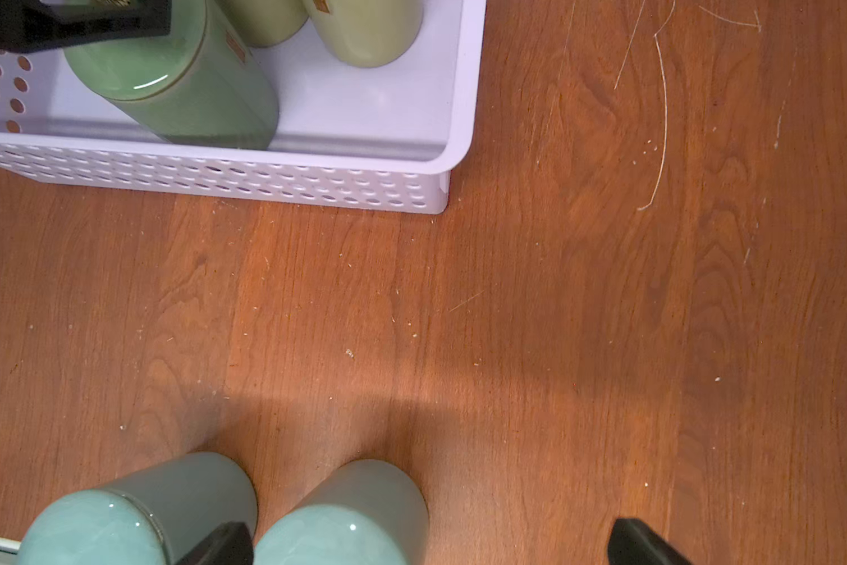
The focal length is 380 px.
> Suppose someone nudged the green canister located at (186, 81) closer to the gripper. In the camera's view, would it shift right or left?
right
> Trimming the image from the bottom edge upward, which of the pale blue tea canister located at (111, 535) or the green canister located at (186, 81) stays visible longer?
the green canister
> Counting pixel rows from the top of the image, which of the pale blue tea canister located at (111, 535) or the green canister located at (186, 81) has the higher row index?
the pale blue tea canister
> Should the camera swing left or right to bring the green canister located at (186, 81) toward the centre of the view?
left
